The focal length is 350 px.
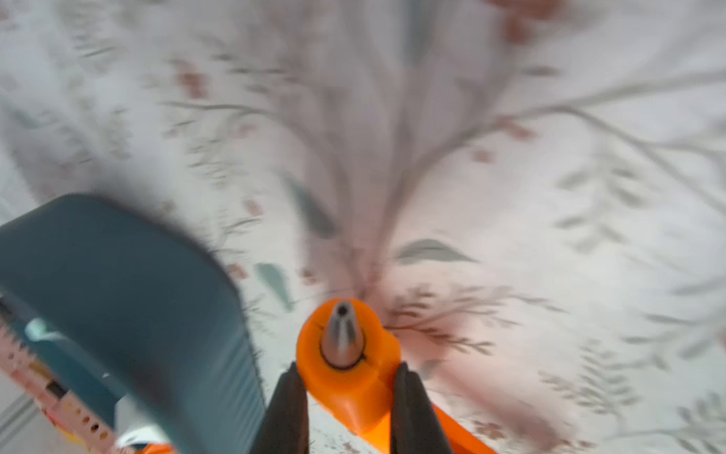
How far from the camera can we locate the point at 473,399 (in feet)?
0.53

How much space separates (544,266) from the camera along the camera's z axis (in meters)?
0.10

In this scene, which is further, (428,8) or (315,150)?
(315,150)

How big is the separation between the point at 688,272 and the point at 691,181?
0.02 metres

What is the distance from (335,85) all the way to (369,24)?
19 millimetres

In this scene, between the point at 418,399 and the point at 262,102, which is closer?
the point at 418,399

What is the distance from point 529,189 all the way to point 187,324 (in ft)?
0.53

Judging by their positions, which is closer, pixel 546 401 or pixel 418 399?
pixel 418 399

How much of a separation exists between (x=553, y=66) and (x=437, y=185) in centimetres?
4.1

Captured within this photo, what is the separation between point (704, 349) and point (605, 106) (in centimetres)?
7.1

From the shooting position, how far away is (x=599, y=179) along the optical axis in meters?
0.08

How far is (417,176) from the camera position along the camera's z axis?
104 millimetres

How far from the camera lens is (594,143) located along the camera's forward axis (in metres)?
0.08

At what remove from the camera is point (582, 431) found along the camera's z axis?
0.14 metres

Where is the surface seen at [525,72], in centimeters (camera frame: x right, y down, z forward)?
(3.5, -3.2, 7.6)

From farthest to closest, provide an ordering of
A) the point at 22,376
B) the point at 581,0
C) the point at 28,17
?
the point at 22,376, the point at 28,17, the point at 581,0

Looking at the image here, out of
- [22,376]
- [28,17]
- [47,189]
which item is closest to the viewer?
[28,17]

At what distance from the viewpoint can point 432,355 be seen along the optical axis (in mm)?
156

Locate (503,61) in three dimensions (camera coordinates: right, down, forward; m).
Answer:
(0.031, -0.034, 0.077)

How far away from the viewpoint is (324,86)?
0.10 metres

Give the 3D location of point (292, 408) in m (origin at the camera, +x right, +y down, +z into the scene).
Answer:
(-0.014, 0.033, 0.073)

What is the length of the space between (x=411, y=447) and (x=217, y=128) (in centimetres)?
11.5

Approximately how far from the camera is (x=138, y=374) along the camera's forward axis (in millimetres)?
153
